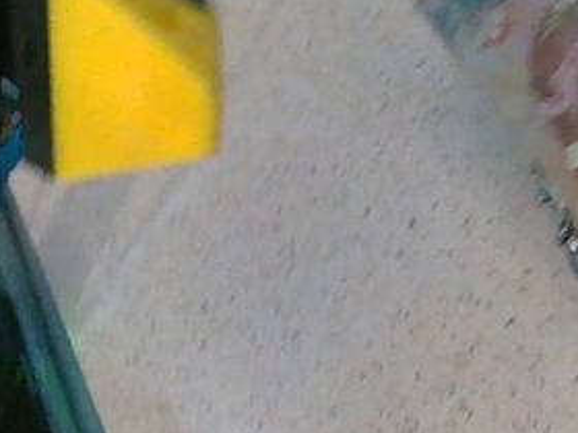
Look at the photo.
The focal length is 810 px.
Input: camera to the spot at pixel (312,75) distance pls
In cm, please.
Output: about 48.2 cm
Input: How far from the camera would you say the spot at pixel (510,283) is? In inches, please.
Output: about 12.9 in
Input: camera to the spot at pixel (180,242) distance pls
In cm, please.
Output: about 47.6 cm
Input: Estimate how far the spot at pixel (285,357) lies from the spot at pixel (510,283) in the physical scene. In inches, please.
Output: about 4.3 in
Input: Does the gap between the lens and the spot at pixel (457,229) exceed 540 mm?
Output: no
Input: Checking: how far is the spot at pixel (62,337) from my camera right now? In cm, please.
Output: about 50.3 cm
